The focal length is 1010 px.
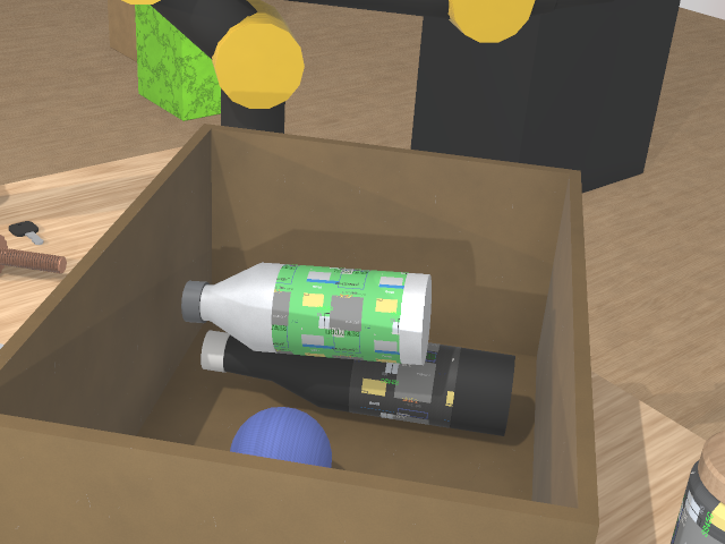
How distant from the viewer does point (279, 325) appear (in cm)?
69.4

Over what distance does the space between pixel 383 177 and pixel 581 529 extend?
16.43 inches

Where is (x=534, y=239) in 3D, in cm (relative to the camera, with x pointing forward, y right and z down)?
(80.2, 13.6, -2.6)

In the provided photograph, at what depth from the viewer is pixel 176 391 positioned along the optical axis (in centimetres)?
77.5

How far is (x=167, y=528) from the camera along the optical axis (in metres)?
0.474

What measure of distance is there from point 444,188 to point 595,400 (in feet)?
0.680

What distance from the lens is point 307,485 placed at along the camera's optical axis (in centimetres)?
44.7

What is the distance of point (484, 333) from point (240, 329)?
23.7 centimetres

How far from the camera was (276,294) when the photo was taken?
0.694m

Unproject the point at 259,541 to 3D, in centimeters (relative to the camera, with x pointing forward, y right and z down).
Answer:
(46.8, -4.7, 12.4)

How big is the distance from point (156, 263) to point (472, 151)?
2.292m

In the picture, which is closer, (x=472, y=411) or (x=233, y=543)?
(x=233, y=543)

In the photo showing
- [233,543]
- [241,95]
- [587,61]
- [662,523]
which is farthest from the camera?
[587,61]

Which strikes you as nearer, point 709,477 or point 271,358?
point 709,477

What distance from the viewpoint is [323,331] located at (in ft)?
2.263

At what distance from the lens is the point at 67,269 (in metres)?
0.935

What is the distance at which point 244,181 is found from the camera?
0.822 metres
